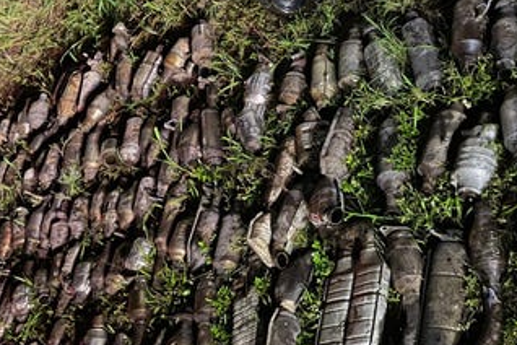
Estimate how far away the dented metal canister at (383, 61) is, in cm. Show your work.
Opposite edges: (368, 27), (393, 95)
Real size ≈ 32.1 cm
Size in pixels = √((393 - 368)² + (95 - 27)²) = 72 px
Focal length ≈ 730 px
Distance from the camera = focal length × real size / size in pixels = 730 × 32.1 / 72 = 325.5 cm
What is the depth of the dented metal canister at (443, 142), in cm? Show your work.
Opposite edges: (457, 103), (424, 191)
Real size ≈ 38.4 cm
Size in pixels = √((457 - 424)² + (191 - 103)²) = 94 px
Distance from the camera = focal length × real size / size in pixels = 730 × 38.4 / 94 = 298.2 cm
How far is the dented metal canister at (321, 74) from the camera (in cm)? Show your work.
Opposite edges: (321, 40), (323, 107)
Real size ≈ 31.3 cm
Size in pixels = √((323 - 321)² + (107 - 40)²) = 67 px
Distance from the camera = focal length × real size / size in pixels = 730 × 31.3 / 67 = 341.0 cm
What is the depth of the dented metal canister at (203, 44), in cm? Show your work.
Opposite edges: (203, 19), (203, 68)
Real size ≈ 26.4 cm
Size in pixels = 68 - 19 = 49 px
Distance from the camera = focal length × real size / size in pixels = 730 × 26.4 / 49 = 393.3 cm
